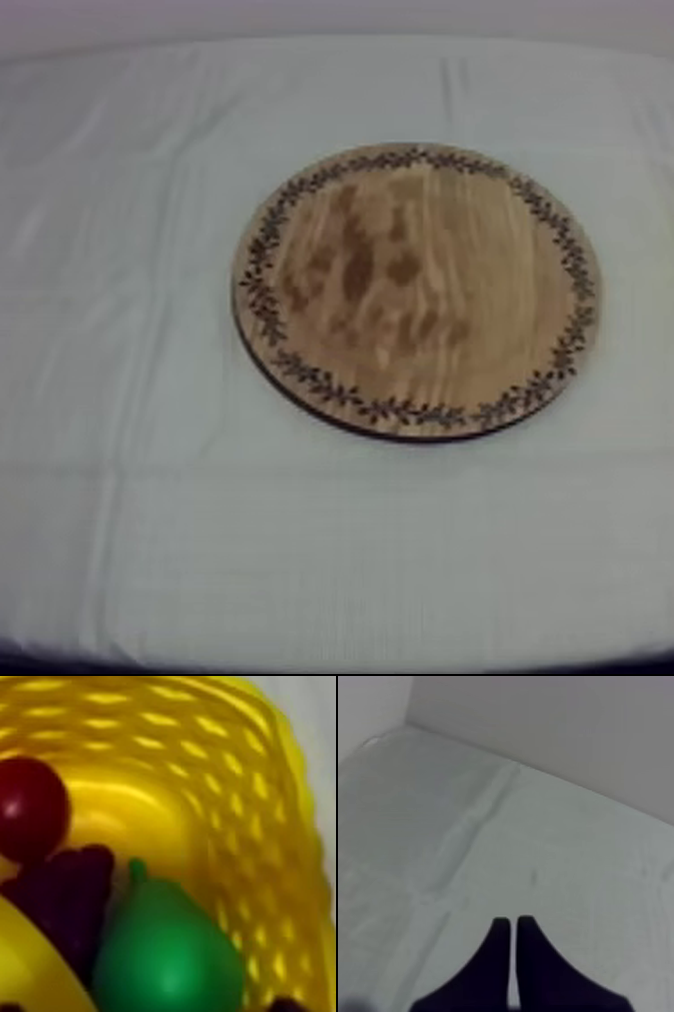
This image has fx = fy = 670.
The straight-line distance between the green pear at (166, 973) and the small red fruit at (19, 806) is 9.3 cm.
Measured from the camera, the point at (123, 711) sits behind the point at (41, 965) by 5.2 cm.
The small red fruit at (19, 806) appears at a camera distance of 27.6 cm.
The camera sees the green pear at (166, 973) at a depth of 25.6 cm.
Taking depth into account, the point at (224, 930) and the point at (145, 917) are 4.6 cm apart.
